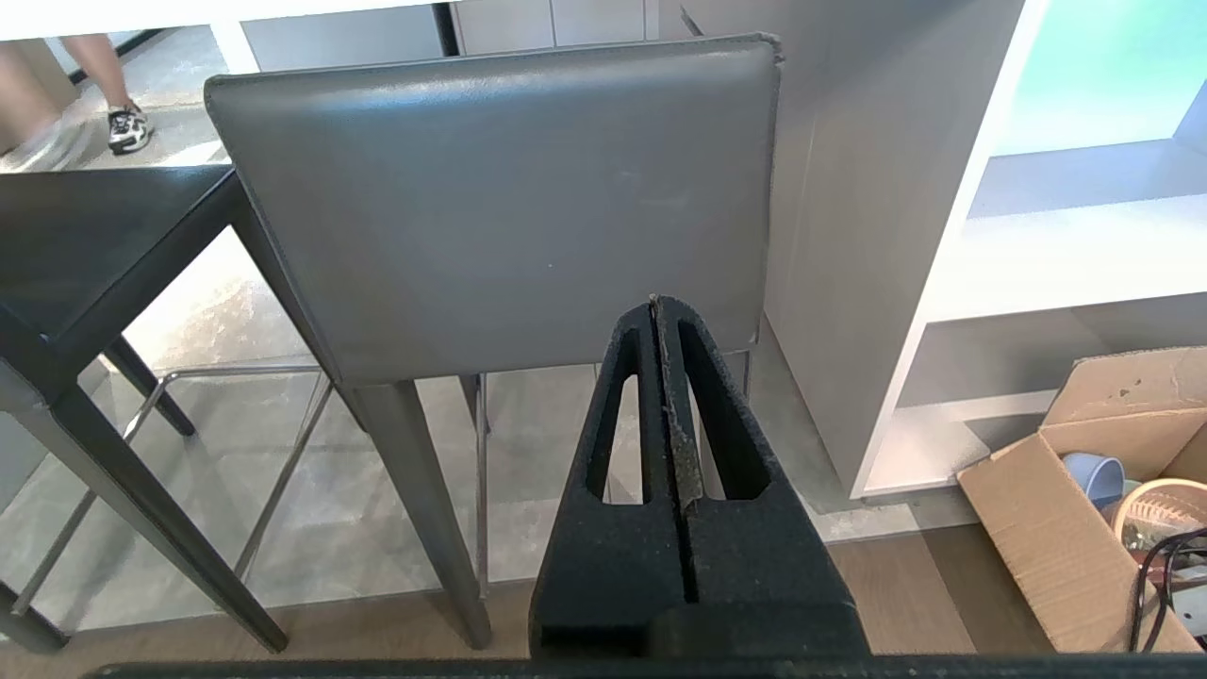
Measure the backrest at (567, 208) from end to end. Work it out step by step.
Physical size: about 35.5 cm
Opposite edges: (267, 232), (768, 192)
Apparent size = sqrt((768 - 267)^2 + (232 - 192)^2) = 503 px
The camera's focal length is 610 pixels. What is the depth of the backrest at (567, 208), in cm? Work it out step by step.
Distance = focal length * physical size / apparent size = 610 * 35.5 / 503 = 43.1 cm
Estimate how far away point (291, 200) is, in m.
0.41
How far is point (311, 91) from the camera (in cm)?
36.7
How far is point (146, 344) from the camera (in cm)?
141.5
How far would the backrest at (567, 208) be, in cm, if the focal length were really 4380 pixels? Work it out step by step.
Distance = focal length * physical size / apparent size = 4380 * 35.5 / 503 = 309.1 cm
